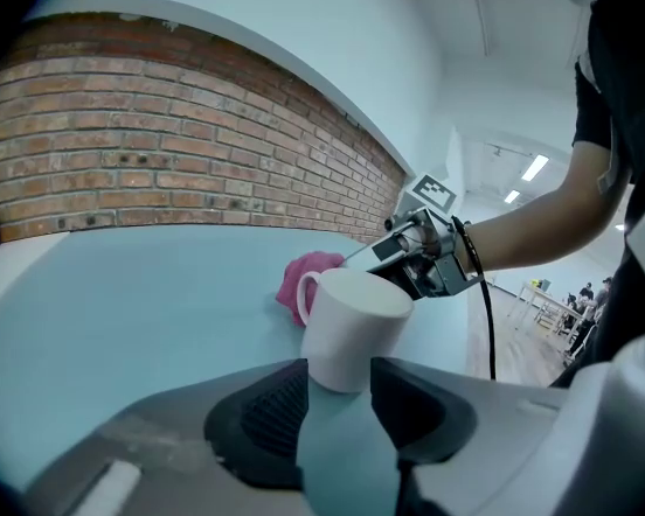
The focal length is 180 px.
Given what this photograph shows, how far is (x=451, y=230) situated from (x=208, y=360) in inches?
11.23

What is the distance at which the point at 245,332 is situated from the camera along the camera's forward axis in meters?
0.180

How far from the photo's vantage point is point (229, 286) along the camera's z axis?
0.258m

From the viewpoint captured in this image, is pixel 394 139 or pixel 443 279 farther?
pixel 394 139

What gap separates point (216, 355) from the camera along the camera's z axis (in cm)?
14.0

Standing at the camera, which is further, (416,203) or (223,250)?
(223,250)

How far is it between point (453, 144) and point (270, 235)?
186.5 centimetres

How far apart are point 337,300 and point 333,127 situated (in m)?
0.976

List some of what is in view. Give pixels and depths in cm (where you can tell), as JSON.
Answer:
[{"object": "brick wall", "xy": [130, 166]}, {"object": "mug", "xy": [352, 322], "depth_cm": 10.7}, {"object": "cloth", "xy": [291, 281], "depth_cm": 20.1}]

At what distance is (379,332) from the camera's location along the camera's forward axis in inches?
4.38

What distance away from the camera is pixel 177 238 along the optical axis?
0.390 m

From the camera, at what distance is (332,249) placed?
2.073 feet

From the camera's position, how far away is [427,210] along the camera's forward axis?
17.7 cm

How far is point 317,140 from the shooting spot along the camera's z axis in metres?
0.768

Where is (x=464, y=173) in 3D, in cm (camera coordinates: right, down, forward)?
(331.6, -207.4, 326.7)

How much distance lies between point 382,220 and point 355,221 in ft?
1.323

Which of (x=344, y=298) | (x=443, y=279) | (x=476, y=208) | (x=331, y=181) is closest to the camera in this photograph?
(x=344, y=298)

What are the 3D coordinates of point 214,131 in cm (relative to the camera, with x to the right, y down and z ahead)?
(-36.5, -43.1, 47.9)
